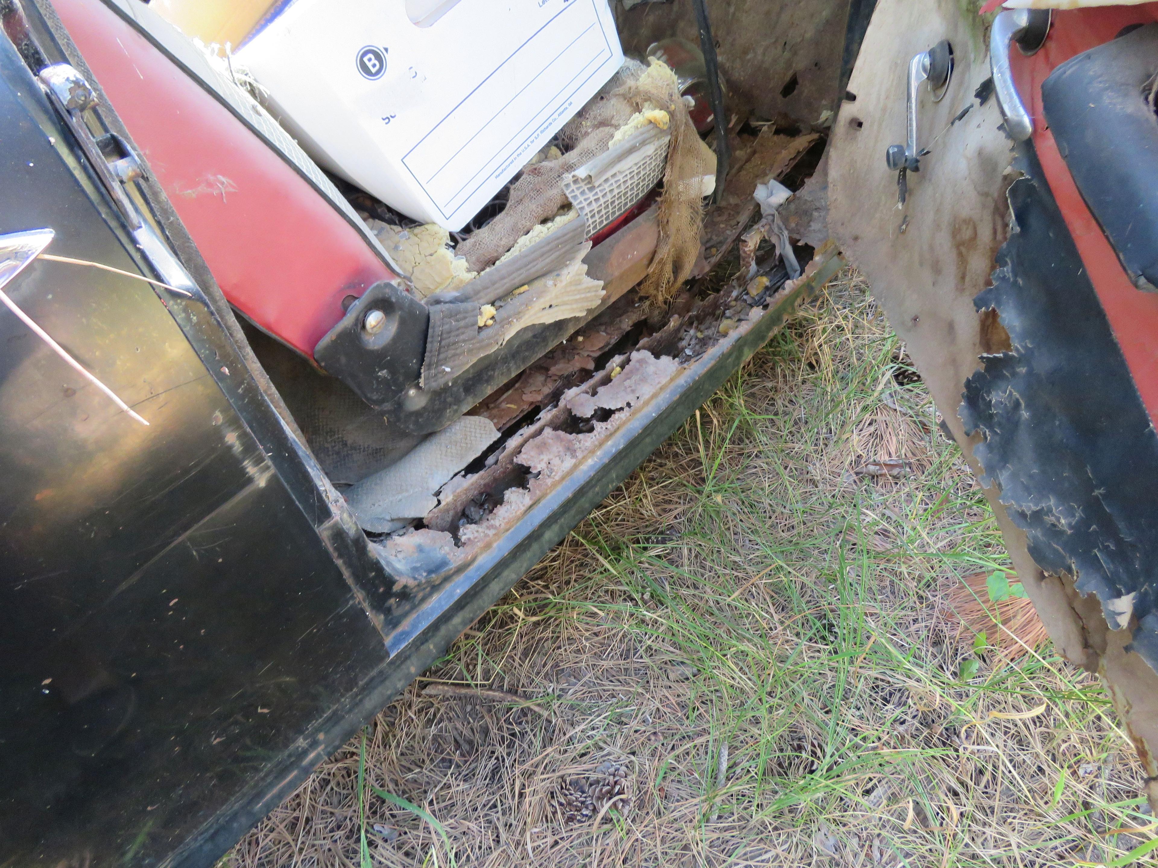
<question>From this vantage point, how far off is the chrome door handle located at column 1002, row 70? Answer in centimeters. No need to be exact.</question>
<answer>Close to 66 cm.</answer>
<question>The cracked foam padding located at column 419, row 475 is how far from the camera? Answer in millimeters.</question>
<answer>904 mm.</answer>
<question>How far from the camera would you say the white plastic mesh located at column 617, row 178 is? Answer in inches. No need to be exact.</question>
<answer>Depth: 37 in.</answer>
